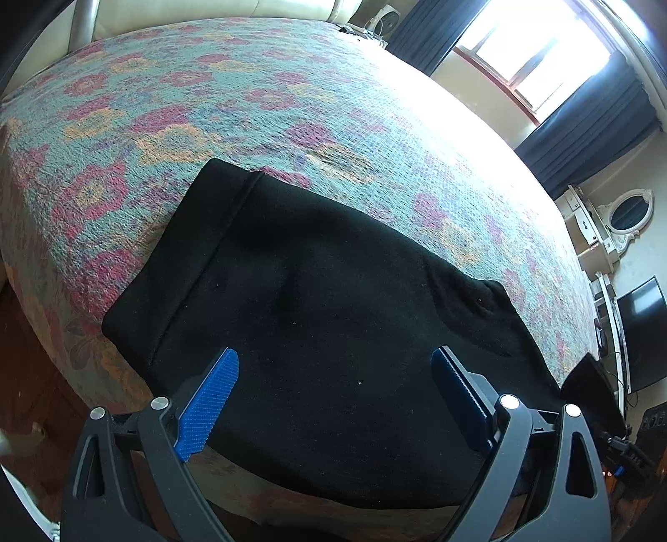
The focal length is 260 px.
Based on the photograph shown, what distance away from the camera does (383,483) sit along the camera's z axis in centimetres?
12.8

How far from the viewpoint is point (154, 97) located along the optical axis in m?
0.19

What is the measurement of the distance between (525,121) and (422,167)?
11.166ft

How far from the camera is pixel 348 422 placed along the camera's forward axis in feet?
0.45

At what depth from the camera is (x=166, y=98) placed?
0.20 metres

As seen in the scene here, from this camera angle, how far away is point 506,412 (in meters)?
0.06

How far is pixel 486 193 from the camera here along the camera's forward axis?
45.3 centimetres

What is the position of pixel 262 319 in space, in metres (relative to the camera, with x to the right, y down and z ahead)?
(-0.041, 0.022, 0.141)

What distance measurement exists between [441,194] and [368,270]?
0.785ft

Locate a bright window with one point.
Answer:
(537, 46)

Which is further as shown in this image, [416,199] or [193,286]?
[416,199]

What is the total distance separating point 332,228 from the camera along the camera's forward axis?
6.93 inches

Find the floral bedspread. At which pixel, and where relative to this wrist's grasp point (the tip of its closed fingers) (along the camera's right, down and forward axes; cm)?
[249,104], offset (-10.6, -25.8, 12.3)

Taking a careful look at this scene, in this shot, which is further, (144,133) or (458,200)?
(458,200)

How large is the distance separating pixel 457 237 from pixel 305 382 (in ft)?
0.88

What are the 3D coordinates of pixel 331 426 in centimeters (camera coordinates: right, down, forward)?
(-0.1, 8.5, 13.2)

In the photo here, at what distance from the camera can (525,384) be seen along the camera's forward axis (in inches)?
9.18

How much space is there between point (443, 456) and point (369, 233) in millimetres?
186
